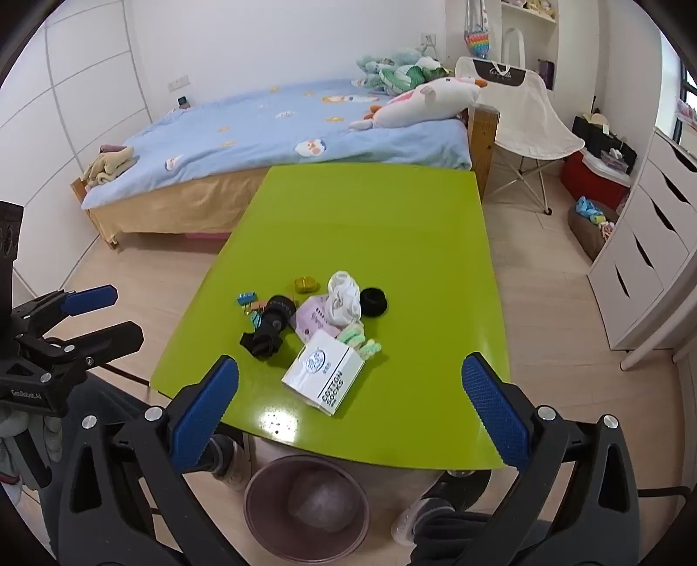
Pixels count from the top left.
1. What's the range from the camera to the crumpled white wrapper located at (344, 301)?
28.3 centimeters
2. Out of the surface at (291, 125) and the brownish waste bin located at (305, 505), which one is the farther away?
The surface at (291, 125)
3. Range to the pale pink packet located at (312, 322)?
31.1 centimeters
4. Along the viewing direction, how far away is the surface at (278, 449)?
54.9 centimeters
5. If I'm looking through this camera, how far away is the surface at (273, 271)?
39.4 centimeters
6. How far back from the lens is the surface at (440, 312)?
32.4 centimeters
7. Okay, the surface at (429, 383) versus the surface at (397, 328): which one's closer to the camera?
The surface at (429, 383)
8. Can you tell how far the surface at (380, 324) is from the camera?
32.1 centimeters
